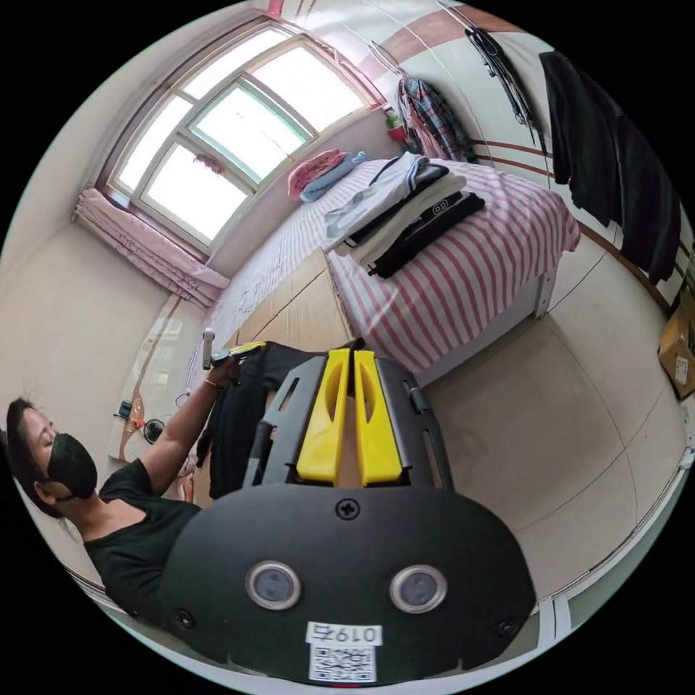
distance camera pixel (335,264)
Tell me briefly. It's roughly 0.693m from the lens.
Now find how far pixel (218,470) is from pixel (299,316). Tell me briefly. That's roughly 0.641m.
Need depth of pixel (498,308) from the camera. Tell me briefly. Estimated at 0.475m.
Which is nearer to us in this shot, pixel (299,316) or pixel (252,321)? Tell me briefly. pixel (299,316)
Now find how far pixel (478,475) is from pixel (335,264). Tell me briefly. Somewhere around 0.946m.
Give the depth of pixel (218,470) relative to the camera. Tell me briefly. The depth is 0.581m.
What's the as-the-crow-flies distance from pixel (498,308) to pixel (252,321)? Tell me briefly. About 1.014m apart.
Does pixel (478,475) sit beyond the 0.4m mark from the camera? yes
